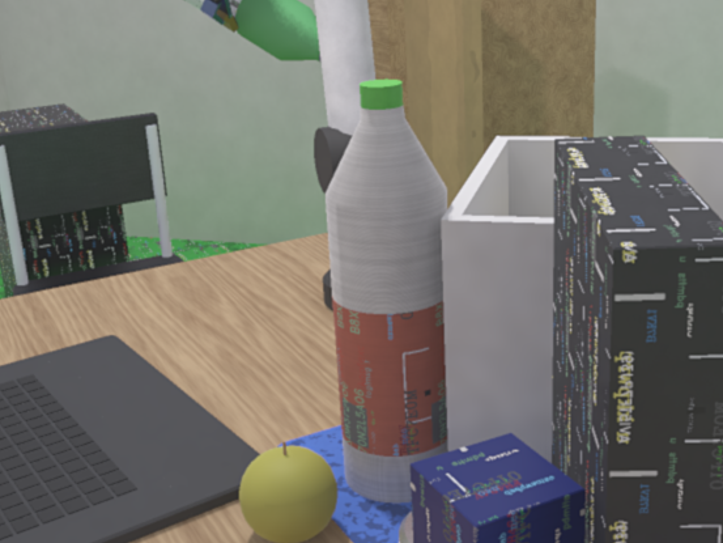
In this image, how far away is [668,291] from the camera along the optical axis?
44.1 cm

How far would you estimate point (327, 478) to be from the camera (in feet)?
2.353

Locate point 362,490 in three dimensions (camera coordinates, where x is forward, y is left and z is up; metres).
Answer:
(0.780, -0.001, -0.167)

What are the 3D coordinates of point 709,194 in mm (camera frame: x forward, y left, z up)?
(890, -308, 68)

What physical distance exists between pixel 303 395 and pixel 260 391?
0.043 m

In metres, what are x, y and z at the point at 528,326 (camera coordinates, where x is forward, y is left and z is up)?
(0.712, -0.118, -0.039)

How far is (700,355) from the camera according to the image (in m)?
0.451

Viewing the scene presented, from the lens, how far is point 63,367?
1.012 m

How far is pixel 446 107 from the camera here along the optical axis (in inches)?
83.68

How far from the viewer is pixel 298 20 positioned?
4.720 ft

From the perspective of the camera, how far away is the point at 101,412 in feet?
3.000

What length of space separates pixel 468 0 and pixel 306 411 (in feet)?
4.232

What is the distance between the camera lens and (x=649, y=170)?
0.552 m

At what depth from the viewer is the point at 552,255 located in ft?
2.262
